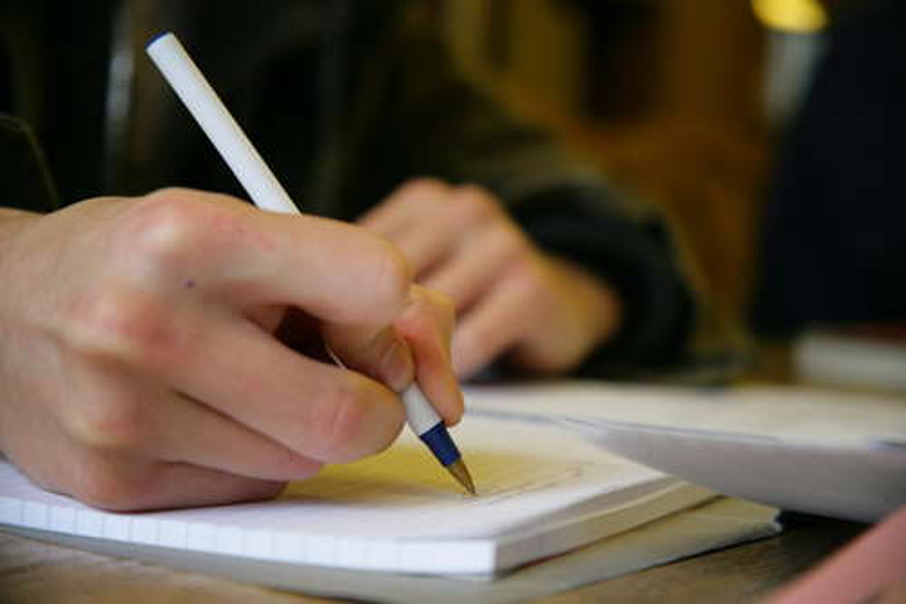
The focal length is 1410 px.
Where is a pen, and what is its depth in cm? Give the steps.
Pixel: (281, 204)
Edges: (158, 37), (473, 494)
Size in pixels = √((473 - 158)² + (494 - 37)²) = 555 px
Real size ≈ 13.2 cm
Depth = focal length · real size / size in pixels = 1410 · 13.2 / 555 = 33.5 cm
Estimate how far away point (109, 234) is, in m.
0.299
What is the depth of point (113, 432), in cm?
30.1
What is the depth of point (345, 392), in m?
0.306
